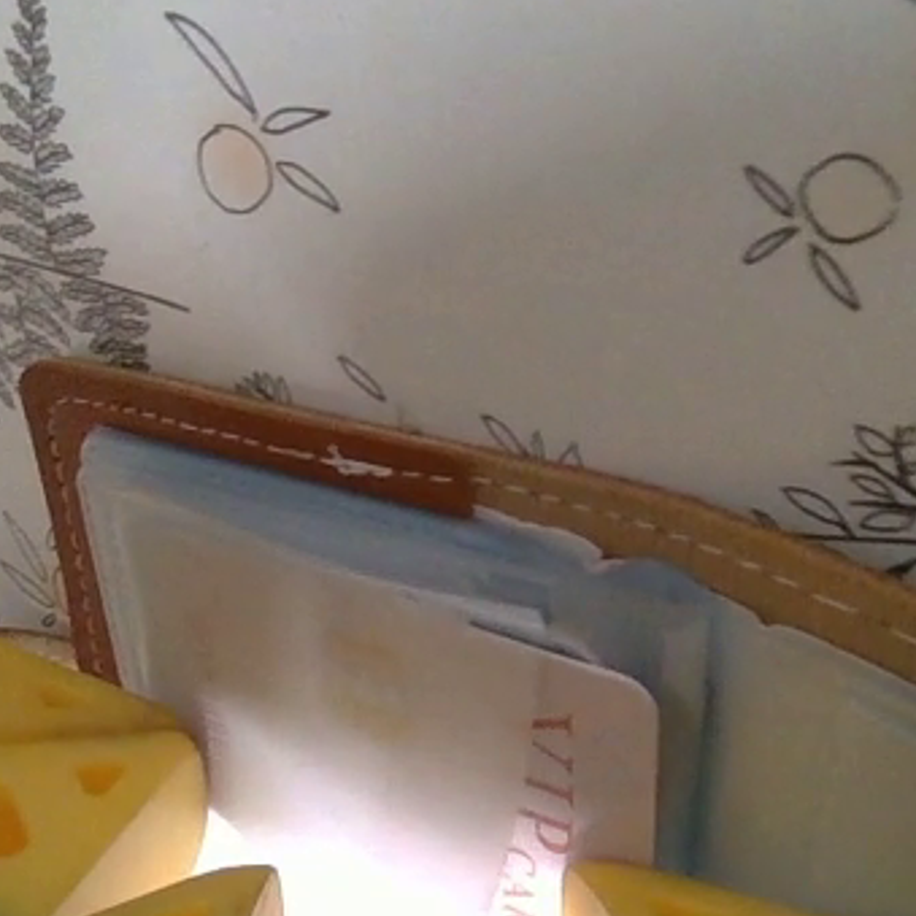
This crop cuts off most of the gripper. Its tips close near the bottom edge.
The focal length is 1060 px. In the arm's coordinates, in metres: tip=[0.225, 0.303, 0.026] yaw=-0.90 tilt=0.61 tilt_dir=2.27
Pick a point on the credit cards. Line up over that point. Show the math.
Credit cards: pixel (414, 725)
Where the gripper would land: (475, 862)
Gap right in the image ≈ -0.006 m
Gap up in the image ≈ 0.013 m
Image right, in the arm's axes = (cos(yaw), sin(yaw)) = (cos(-0.90), sin(-0.90)) = (0.622, -0.783)
Image up, in the arm's axes = (-sin(yaw), cos(yaw)) = (0.783, 0.622)
Move = gap right × image right + gap up × image up = -0.006 × (0.622, -0.783) + 0.013 × (0.783, 0.622) = (0.006, 0.013) m
New position = tip + move = (0.225, 0.303) + (0.006, 0.013) = (0.231, 0.316) m
Length of the move = √(0.006² + 0.013²) = 0.014 m
Already lined up (within 0.02 m)? 0.014 < 0.02, so yes
